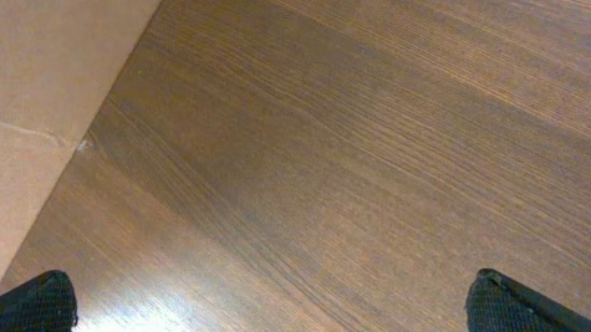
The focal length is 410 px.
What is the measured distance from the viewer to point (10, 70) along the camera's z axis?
410 mm

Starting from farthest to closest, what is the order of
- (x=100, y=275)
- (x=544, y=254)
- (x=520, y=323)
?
(x=100, y=275)
(x=544, y=254)
(x=520, y=323)

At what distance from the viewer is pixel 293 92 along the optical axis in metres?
0.454

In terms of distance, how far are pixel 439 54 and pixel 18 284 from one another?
23.36 inches

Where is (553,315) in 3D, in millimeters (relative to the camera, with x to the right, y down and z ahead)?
(45, 26, 73)

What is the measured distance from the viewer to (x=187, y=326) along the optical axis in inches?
17.69

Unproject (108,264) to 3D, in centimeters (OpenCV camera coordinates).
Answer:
(-22.8, 12.0, 48.8)

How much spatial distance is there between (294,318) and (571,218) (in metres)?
0.274

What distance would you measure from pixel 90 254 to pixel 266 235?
236mm

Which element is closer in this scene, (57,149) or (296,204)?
(296,204)

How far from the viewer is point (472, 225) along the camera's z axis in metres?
0.387

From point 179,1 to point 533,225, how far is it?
475mm

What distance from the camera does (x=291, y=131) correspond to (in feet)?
1.469

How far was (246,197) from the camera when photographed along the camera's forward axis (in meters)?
0.451

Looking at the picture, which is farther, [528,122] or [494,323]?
[528,122]

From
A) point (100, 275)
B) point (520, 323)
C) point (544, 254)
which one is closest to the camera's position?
point (520, 323)

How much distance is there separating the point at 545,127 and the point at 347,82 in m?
0.192

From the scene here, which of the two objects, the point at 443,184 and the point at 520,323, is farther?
the point at 443,184

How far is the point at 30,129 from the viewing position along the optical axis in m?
0.464

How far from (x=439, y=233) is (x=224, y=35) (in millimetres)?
332

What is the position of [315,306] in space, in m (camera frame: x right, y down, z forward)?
(0.019, 0.141, 0.415)

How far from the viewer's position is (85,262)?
0.497 meters

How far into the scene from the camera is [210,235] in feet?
1.497
